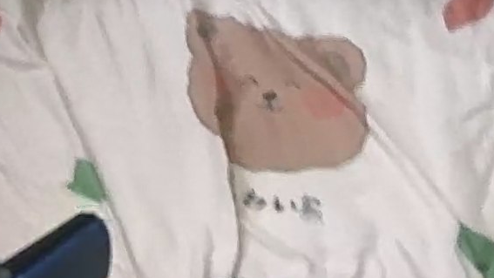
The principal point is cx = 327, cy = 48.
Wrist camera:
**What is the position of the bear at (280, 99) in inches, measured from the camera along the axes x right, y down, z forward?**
(-1.4, 1.2, 24.7)

